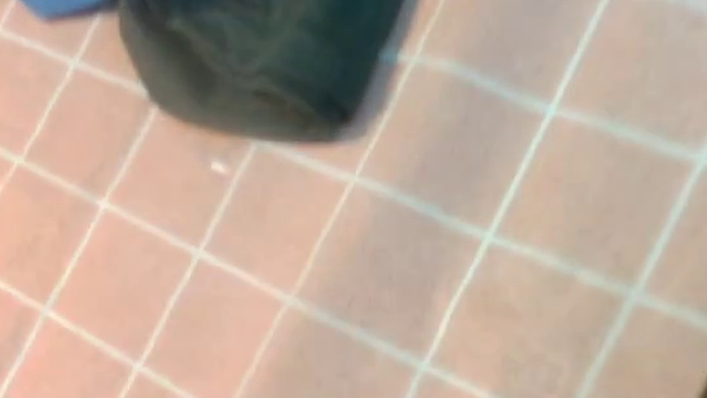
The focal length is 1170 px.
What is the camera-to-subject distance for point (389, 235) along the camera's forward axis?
1.105ft

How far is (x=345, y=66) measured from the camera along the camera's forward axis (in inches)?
14.43

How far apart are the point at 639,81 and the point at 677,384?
85mm

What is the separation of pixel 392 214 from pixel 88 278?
118mm

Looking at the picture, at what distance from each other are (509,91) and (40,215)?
0.598 ft

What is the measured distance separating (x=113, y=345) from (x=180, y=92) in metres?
0.085

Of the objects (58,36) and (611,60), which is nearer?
(611,60)

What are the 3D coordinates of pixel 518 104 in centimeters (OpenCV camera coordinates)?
(4.6, -2.7, 32.8)

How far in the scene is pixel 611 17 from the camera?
319mm

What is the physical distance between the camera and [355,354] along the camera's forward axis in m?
0.328

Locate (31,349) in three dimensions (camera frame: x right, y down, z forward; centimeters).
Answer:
(-10.4, 5.0, 40.5)

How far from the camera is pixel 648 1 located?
0.315 metres

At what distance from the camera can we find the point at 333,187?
35.7 cm

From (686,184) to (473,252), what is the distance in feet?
0.202

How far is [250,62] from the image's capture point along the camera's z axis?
1.251 ft

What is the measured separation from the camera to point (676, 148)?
29.5cm

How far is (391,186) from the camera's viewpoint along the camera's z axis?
0.343m

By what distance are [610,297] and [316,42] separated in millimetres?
133

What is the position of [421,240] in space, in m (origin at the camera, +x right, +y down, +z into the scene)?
(0.019, 0.011, 0.330)
